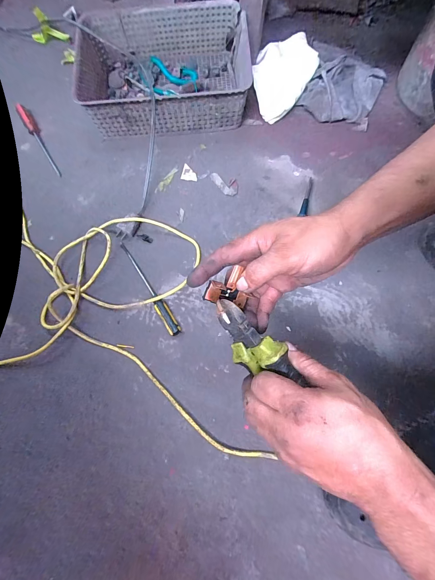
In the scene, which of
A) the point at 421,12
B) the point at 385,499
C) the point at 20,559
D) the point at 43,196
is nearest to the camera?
the point at 385,499

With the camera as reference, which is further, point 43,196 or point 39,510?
point 43,196

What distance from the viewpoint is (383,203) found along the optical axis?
234 millimetres

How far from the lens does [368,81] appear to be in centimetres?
62.1

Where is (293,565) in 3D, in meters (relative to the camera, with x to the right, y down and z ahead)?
(0.103, 0.373, 0.373)

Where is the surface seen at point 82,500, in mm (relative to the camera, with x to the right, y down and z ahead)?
(-201, 314, 411)

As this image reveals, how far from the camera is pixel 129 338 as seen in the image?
480 mm

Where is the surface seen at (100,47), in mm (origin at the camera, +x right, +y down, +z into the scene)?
(-267, -553, 631)

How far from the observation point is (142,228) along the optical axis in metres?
0.545

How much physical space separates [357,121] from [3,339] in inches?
32.45

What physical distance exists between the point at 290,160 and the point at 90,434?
24.74 inches

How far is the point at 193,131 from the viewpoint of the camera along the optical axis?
0.602 meters

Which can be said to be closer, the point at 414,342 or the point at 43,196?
the point at 414,342

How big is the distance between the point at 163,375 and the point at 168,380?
0.041 ft

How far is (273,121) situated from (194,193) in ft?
0.814

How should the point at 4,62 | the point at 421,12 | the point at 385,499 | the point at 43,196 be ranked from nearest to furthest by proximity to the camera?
the point at 385,499
the point at 43,196
the point at 421,12
the point at 4,62

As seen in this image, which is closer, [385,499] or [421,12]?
[385,499]

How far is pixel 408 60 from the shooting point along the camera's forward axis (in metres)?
0.566

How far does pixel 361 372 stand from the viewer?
451 mm

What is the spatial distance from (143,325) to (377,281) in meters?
0.426

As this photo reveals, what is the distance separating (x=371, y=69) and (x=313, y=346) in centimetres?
65.0

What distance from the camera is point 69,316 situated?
472 mm

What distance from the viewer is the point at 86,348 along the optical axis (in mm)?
476
